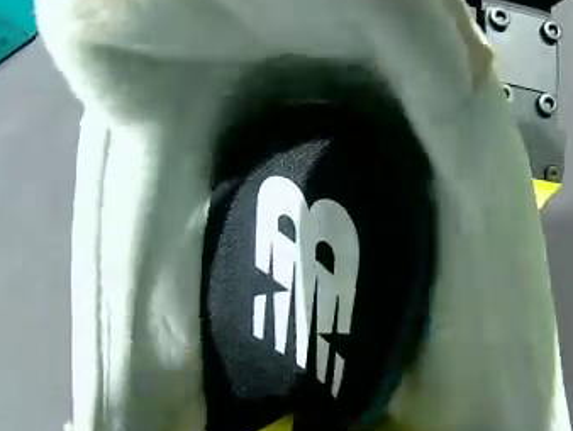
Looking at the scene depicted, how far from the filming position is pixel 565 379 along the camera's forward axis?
3.95 inches

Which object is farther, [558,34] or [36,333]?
[36,333]

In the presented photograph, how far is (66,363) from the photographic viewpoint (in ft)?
0.53

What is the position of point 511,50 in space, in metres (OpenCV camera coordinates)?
(0.051, -0.043, 0.068)

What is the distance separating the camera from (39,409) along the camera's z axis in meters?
0.17

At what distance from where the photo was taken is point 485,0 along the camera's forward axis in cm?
6.8

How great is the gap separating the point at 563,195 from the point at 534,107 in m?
0.07

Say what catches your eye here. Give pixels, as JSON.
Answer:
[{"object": "insole", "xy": [297, 270]}]

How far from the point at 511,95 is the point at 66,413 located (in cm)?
24.5

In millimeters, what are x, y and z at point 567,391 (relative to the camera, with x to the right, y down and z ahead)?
(113, 66, 99)

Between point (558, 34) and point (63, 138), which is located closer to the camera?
point (558, 34)

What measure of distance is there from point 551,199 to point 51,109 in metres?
0.27

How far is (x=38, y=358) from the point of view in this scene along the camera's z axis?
6.60 inches

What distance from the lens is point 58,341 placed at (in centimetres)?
16.3

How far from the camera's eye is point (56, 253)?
0.557 feet

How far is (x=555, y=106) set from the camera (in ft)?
0.21

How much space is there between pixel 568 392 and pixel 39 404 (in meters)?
0.29
